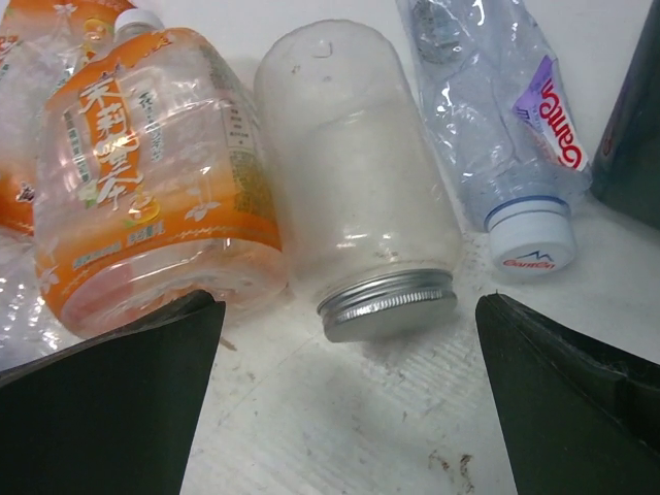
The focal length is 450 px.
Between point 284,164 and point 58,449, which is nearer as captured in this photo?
point 58,449

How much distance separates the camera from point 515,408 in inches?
4.57

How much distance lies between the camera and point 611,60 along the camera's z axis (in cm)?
21.3

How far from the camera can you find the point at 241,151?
0.629 ft

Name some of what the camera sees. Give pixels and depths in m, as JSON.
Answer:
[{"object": "silver screw lid", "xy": [390, 307], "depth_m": 0.154}, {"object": "orange bottle", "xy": [150, 175], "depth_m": 0.194}]

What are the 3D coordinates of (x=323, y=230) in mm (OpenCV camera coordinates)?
(-2, -6, 168)

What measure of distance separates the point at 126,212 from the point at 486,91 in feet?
0.545

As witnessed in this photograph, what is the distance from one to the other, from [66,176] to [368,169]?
0.143m

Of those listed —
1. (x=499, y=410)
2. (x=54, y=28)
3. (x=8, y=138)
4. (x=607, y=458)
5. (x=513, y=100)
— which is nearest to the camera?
(x=607, y=458)

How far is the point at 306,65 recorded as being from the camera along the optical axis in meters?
0.187

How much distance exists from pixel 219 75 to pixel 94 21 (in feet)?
0.474

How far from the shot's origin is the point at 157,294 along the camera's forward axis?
18.5 centimetres

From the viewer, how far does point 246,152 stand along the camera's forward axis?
19.3cm

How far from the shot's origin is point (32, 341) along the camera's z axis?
0.713 feet

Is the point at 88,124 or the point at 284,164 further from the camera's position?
the point at 88,124

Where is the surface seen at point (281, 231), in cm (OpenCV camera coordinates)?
(-2.0, -0.7, 19.0)

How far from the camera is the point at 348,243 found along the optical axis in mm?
161

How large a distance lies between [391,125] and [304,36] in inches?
2.17
